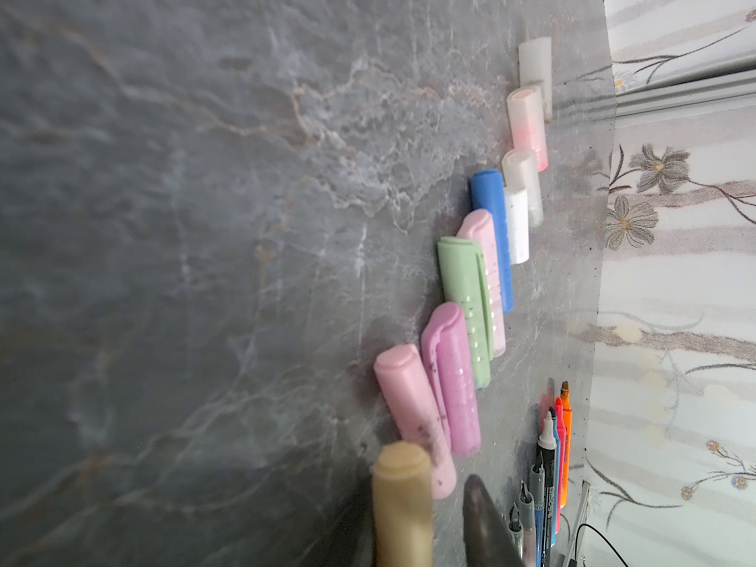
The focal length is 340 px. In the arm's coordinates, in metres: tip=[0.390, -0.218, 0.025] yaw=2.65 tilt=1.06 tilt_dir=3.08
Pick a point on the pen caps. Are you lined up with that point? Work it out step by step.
Pen caps: at (450, 374)
Going straight down, the gripper lands at: (386, 473)
Gap right in the image ~ 0.024 m
Gap up in the image ~ 0.024 m
Image right, in the arm's axes = (cos(yaw), sin(yaw)) = (cos(2.65), sin(2.65)) = (-0.882, 0.472)
Image up, in the arm's axes = (-sin(yaw), cos(yaw)) = (-0.472, -0.882)
Move = gap right * image right + gap up * image up = 0.024 * (-0.882, 0.472) + 0.024 * (-0.472, -0.882) = (-0.032, -0.010) m
Target = tip + move = (0.390, -0.218) + (-0.032, -0.010) = (0.358, -0.228) m
Length of the move = sqrt((-0.032)**2 + (-0.010)**2) = 0.034 m
Lined up (within 0.02 m)? 0.034 >= 0.02, so no
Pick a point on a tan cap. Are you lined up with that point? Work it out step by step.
Tan cap: at (403, 519)
Going straight down, the gripper lands at: (386, 473)
Gap right in the image ~ -0.022 m, ignoring height (the point only appears right of the landing spot because of the viewpoint)
Gap up in the image ~ 0.009 m, ignoring height (the point only appears below the landing spot because of the viewpoint)
Image right, in the arm's axes = (cos(yaw), sin(yaw)) = (cos(2.65), sin(2.65)) = (-0.882, 0.472)
Image up, in the arm's axes = (-sin(yaw), cos(yaw)) = (-0.472, -0.882)
Move = gap right * image right + gap up * image up = -0.022 * (-0.882, 0.472) + 0.009 * (-0.472, -0.882) = (0.015, -0.018) m
Target = tip + move = (0.390, -0.218) + (0.015, -0.018) = (0.405, -0.236) m
Length of the move = sqrt(0.015**2 + (-0.018)**2) = 0.023 m
Lined up (within 0.02 m)? 0.023 >= 0.02, so no
